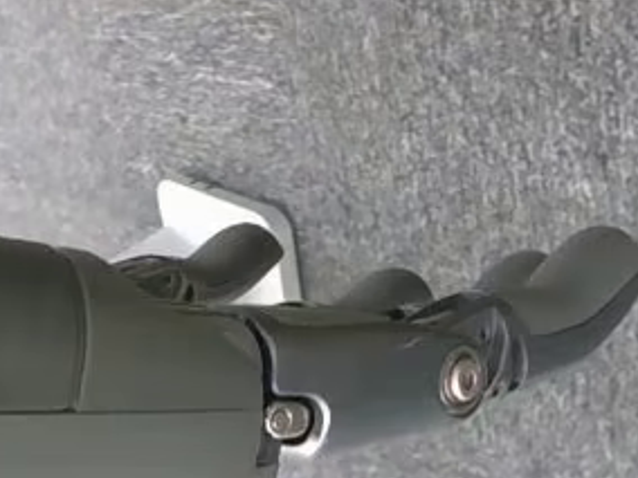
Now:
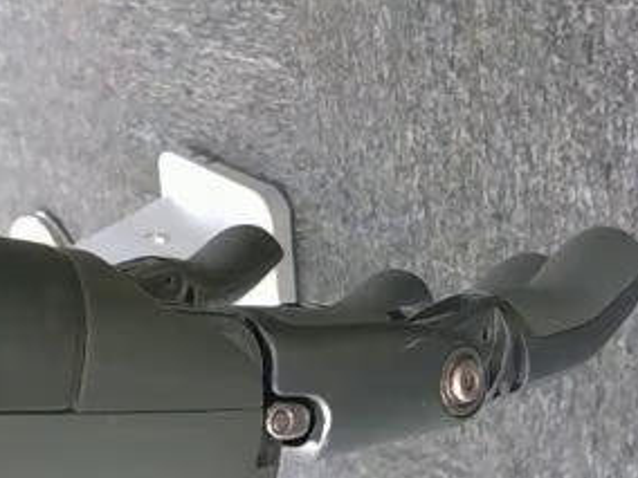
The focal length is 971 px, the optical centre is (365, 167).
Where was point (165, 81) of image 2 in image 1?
[159, 111]
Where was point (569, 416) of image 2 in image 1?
[585, 412]
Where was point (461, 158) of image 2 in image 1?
[458, 161]
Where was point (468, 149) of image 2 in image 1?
[464, 152]
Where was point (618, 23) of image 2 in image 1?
[603, 13]
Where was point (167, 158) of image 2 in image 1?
[166, 187]
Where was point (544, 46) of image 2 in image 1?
[532, 42]
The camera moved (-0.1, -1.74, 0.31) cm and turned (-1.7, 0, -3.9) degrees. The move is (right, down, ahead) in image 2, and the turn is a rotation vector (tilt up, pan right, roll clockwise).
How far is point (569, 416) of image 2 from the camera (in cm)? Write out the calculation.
Match in image 1: (585, 412)
Lens distortion: small
Corrected for the turn = (585, 412) rotated by (1.7, 0, 3.9) degrees = (567, 396)
Parallax in y = 396 - 416 = -20 px
Pixels from centre = 396 - 167 = 229 px
Depth = (focal length * move down - pixels from centre * move ahead) / parallax = (971 * (-1.74) - 229 * 0.31) / (-20) = (-1689.54 - 70.99) / (-20) = -1760.53 / (-20) = 88.0 cm
